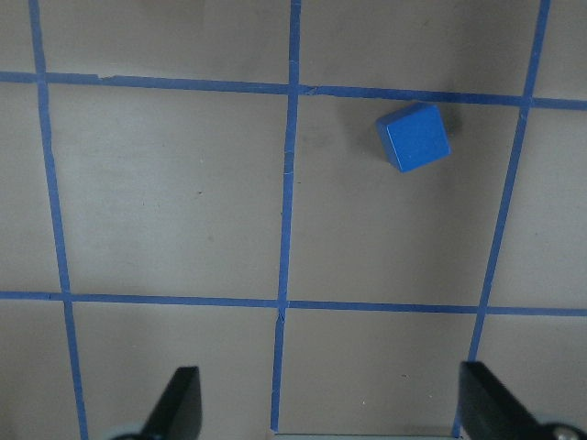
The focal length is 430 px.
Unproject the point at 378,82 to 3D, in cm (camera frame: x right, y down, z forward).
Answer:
(8.2, -13.6, 42.1)

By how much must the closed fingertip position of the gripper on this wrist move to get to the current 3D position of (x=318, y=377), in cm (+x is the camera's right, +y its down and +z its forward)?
(1.7, 13.6, 36.6)

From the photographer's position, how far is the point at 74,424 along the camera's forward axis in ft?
1.772

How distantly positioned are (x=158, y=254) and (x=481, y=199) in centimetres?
35.8

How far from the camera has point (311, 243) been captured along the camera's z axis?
47.2 cm

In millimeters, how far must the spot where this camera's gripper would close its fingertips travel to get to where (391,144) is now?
277

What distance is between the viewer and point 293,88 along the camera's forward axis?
421mm

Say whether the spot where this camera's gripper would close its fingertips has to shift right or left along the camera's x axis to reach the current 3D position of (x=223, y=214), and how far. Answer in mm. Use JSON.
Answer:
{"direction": "left", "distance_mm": 89}

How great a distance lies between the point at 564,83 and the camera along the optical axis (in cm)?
42.6

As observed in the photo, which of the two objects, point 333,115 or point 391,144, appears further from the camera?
point 333,115

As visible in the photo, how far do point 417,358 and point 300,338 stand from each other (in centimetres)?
14.7

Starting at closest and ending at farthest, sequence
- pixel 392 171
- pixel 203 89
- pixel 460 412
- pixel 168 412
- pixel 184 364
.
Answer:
pixel 168 412
pixel 460 412
pixel 203 89
pixel 392 171
pixel 184 364

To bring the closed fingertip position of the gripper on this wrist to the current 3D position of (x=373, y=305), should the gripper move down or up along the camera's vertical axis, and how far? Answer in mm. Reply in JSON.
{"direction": "down", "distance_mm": 42}

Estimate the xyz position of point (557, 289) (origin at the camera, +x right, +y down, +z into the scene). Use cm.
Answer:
(30.6, 8.1, 49.8)

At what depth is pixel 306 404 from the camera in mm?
539

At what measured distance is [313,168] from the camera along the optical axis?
44.6 centimetres

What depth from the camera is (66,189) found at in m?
0.446

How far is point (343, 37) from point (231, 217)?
21.4 centimetres

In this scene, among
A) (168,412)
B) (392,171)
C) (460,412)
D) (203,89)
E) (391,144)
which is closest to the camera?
(168,412)

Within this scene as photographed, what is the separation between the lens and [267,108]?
1.398ft

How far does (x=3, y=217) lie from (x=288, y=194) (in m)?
0.305

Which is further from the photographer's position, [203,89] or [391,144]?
[203,89]

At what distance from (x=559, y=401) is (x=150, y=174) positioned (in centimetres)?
57.8

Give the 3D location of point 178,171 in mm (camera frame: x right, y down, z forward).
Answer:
(-122, -50, 443)

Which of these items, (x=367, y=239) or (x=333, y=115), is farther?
(x=367, y=239)

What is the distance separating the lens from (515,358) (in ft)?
1.728

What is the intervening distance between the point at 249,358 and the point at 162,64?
13.49 inches
